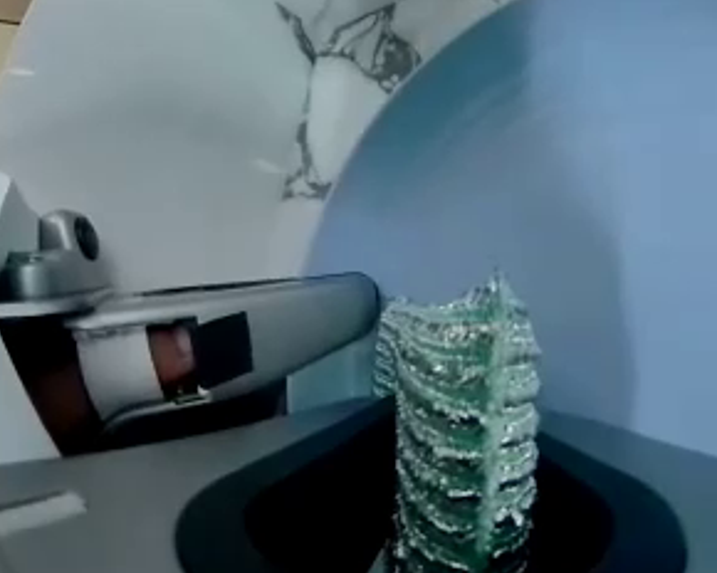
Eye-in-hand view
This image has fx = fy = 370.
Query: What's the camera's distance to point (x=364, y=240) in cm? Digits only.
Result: 15.4
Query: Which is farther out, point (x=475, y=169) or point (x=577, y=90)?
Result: point (x=475, y=169)
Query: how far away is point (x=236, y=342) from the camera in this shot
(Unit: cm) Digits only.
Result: 11.0
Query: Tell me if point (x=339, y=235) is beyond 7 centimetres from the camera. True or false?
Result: true
